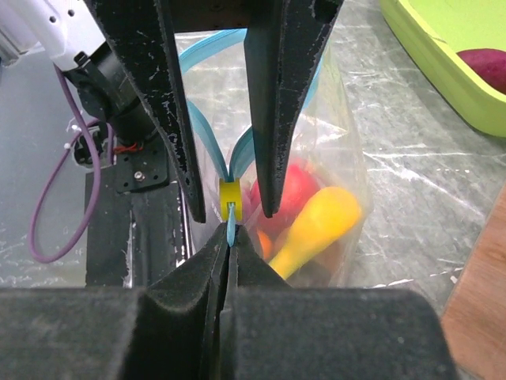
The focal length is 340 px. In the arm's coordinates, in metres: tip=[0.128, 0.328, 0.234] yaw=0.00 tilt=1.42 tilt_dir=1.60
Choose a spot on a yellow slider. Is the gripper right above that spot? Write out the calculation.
Yellow slider: pixel (229, 199)
Going straight down, the gripper lands at: (277, 323)
Gap right in the picture: about 0.001 m
Gap up in the picture: about 0.008 m
Picture right, in the arm's axes = (cos(yaw), sin(yaw)) = (cos(0.00), sin(0.00)) = (1.000, 0.000)
Picture up, in the arm's axes = (-sin(yaw), cos(yaw)) = (0.000, 1.000)
Move = gap right * picture right + gap up * picture up = 0.001 * (1.000, 0.000) + 0.008 * (0.000, 1.000) = (0.001, 0.008) m
Target = tip + move = (0.128, 0.328) + (0.001, 0.008) = (0.129, 0.336) m
Length of the move = sqrt(0.001^2 + 0.008^2) = 0.008 m
Lined up (within 0.02 m)? 0.008 < 0.02, so yes
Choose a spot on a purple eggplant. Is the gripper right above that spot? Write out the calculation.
Purple eggplant: pixel (502, 73)
Going straight down, the gripper lands at: (277, 323)
Gap right in the picture: about 0.270 m
Gap up in the picture: about 0.252 m
Picture right, in the arm's axes = (cos(yaw), sin(yaw)) = (cos(0.00), sin(0.00)) = (1.000, 0.000)
Picture up, in the arm's axes = (-sin(yaw), cos(yaw)) = (0.000, 1.000)
Move = gap right * picture right + gap up * picture up = 0.270 * (1.000, 0.000) + 0.252 * (0.000, 1.000) = (0.270, 0.252) m
Target = tip + move = (0.128, 0.328) + (0.270, 0.252) = (0.398, 0.580) m
Length of the move = sqrt(0.270^2 + 0.252^2) = 0.369 m
Lined up (within 0.02 m)? 0.369 >= 0.02, so no
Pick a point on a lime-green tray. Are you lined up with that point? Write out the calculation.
Lime-green tray: pixel (457, 99)
Going straight down, the gripper lands at: (277, 323)
Gap right in the picture: about 0.222 m
Gap up in the picture: about 0.234 m
Picture right, in the arm's axes = (cos(yaw), sin(yaw)) = (cos(0.00), sin(0.00)) = (1.000, 0.000)
Picture up, in the arm's axes = (-sin(yaw), cos(yaw)) = (0.000, 1.000)
Move = gap right * picture right + gap up * picture up = 0.222 * (1.000, 0.000) + 0.234 * (0.000, 1.000) = (0.222, 0.234) m
Target = tip + move = (0.128, 0.328) + (0.222, 0.234) = (0.350, 0.562) m
Length of the move = sqrt(0.222^2 + 0.234^2) = 0.323 m
Lined up (within 0.02 m)? 0.323 >= 0.02, so no
